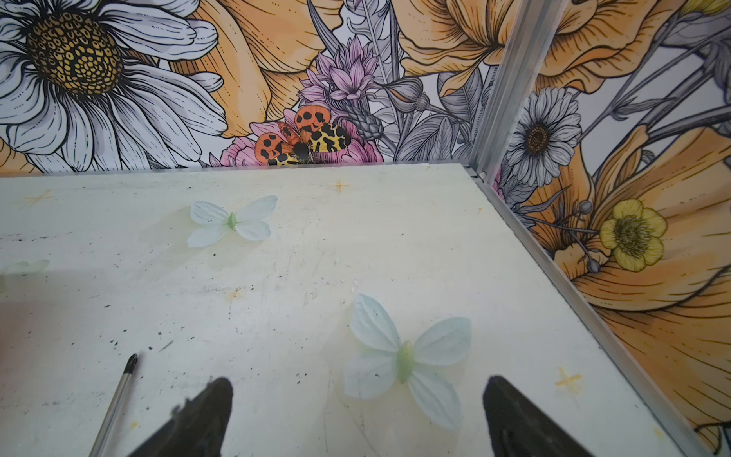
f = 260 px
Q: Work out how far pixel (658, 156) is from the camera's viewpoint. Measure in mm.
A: approx. 243 millimeters
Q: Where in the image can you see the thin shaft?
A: (116, 399)
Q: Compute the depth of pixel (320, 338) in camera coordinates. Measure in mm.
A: approx. 212 millimeters
